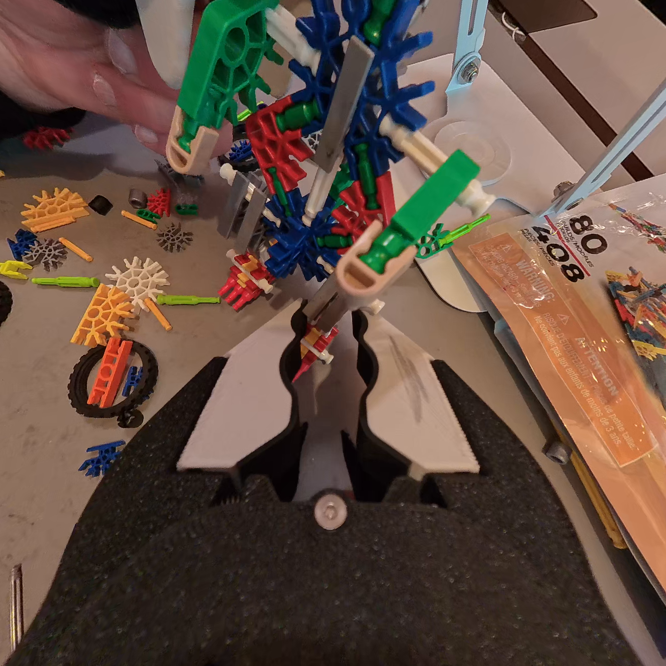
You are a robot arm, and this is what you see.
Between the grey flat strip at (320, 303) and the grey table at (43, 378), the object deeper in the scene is the grey table.
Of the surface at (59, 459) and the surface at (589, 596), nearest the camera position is the surface at (589, 596).
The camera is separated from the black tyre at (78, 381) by 157 mm.
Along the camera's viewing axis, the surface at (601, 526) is 154 mm out.
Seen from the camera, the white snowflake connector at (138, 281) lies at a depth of 178 mm.
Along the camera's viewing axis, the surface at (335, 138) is 78 mm out.
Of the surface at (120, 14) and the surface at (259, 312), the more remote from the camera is the surface at (259, 312).
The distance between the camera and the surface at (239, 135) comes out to 214 mm.
